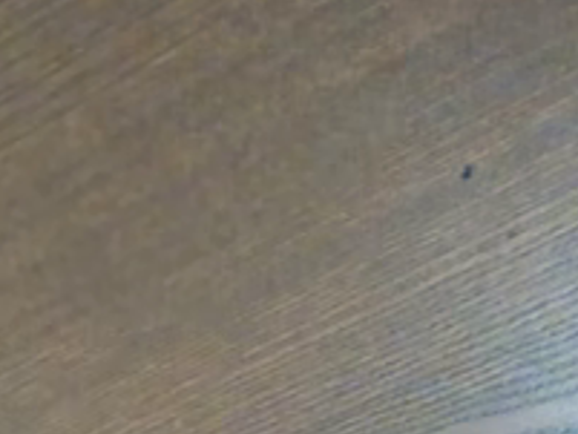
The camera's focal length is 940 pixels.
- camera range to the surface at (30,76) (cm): 30.1
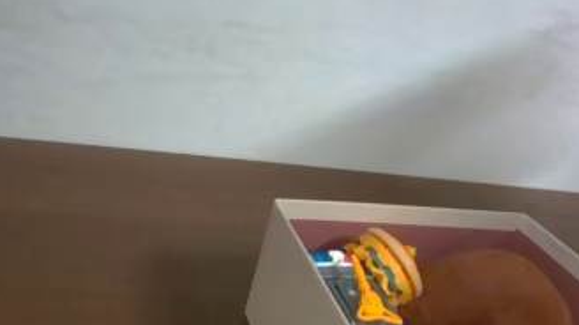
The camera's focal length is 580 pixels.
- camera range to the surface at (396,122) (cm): 68.9
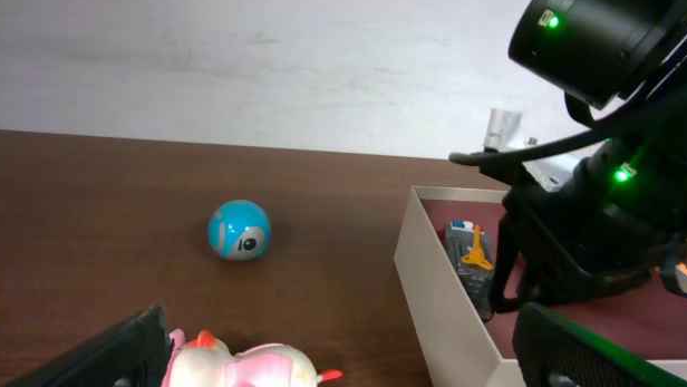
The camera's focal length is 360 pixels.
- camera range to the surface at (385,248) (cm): 41.3
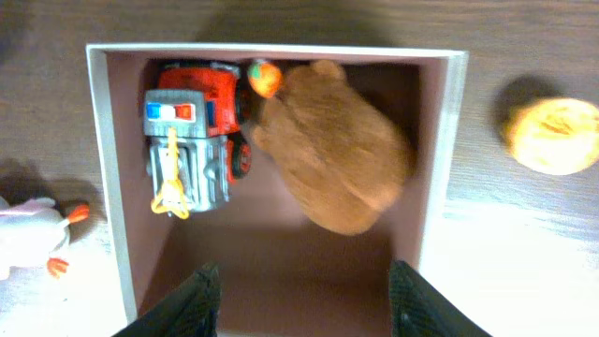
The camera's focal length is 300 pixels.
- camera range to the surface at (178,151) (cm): 19.2
